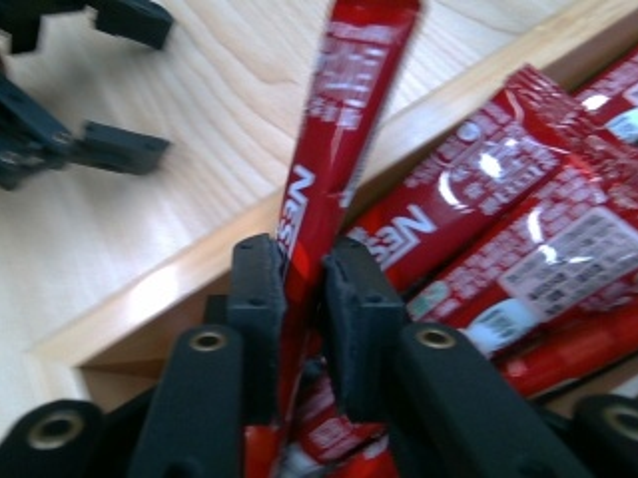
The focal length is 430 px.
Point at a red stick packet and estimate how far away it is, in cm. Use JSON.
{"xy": [499, 156], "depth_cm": 10.4}
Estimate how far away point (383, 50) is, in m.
0.073
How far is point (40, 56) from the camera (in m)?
0.267
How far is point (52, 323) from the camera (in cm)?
20.1
